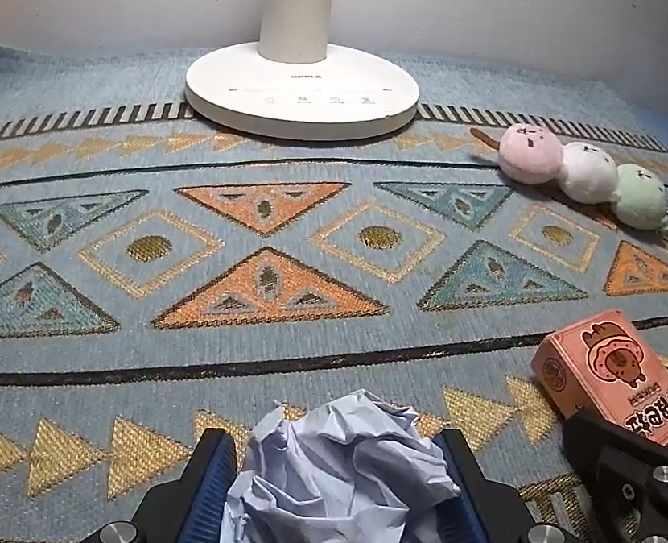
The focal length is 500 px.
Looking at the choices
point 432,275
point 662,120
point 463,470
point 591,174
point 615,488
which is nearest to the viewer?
point 463,470

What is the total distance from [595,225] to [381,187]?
12.7 centimetres

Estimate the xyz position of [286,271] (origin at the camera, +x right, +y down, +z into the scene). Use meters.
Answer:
(-0.019, 0.000, 0.196)

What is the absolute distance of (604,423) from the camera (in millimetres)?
131

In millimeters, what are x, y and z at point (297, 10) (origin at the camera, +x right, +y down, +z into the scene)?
(-24, -180, 307)

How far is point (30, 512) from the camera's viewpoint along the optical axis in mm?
110

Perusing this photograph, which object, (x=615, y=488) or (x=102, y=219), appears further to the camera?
(x=102, y=219)

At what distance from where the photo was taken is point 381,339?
0.18 metres

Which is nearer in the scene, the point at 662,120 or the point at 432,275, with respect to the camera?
the point at 432,275

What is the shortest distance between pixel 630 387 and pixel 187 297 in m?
0.16

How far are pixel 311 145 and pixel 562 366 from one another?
0.18m

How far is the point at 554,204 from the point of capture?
0.27m

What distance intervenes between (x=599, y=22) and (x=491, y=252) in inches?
14.68

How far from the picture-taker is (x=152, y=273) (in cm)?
18.7

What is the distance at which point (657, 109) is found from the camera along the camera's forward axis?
0.49 meters

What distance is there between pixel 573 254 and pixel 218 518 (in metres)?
0.21

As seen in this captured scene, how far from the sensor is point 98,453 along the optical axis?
12.8 cm

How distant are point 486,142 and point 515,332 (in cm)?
16.9

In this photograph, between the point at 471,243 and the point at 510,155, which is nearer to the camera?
the point at 471,243

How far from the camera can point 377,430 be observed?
97 millimetres

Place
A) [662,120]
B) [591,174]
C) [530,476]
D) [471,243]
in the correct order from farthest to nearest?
[662,120]
[591,174]
[471,243]
[530,476]

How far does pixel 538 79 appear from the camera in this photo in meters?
0.44

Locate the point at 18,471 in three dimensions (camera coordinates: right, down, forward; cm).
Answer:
(-9.6, 5.8, 11.8)
